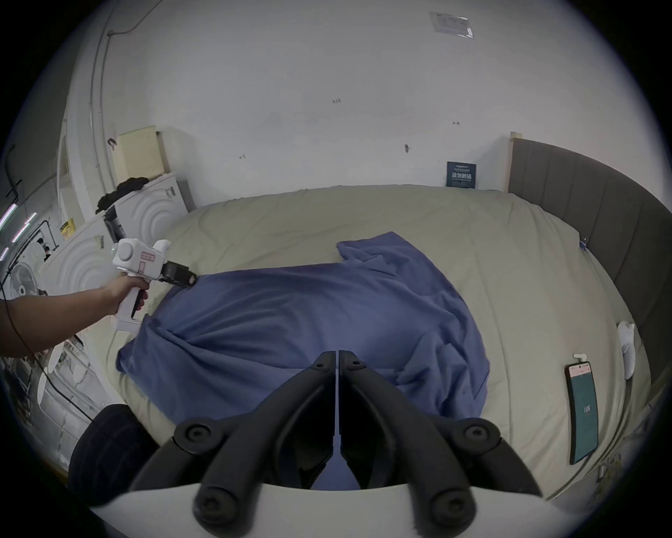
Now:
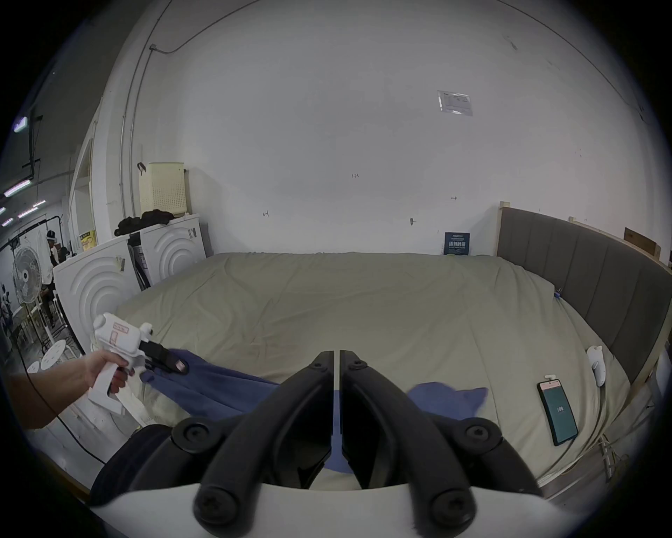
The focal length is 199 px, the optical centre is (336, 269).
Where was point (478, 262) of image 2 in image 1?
[487, 198]
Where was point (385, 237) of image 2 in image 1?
[377, 167]
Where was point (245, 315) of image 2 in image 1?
[202, 267]
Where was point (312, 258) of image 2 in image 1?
[292, 196]
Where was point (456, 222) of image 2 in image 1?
[459, 151]
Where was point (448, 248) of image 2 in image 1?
[451, 179]
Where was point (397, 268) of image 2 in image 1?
[387, 199]
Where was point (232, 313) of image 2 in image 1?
[191, 267]
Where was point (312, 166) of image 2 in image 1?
[286, 97]
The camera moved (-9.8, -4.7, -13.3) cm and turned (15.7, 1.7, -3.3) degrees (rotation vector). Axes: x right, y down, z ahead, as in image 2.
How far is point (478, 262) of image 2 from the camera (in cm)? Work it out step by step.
Match in image 1: (487, 198)
Lens distortion: too large to triangulate
Estimated depth ≈ 87.0 cm
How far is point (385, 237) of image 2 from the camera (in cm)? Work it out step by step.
Match in image 1: (377, 167)
Lens distortion: too large to triangulate
Estimated depth ≈ 120.8 cm
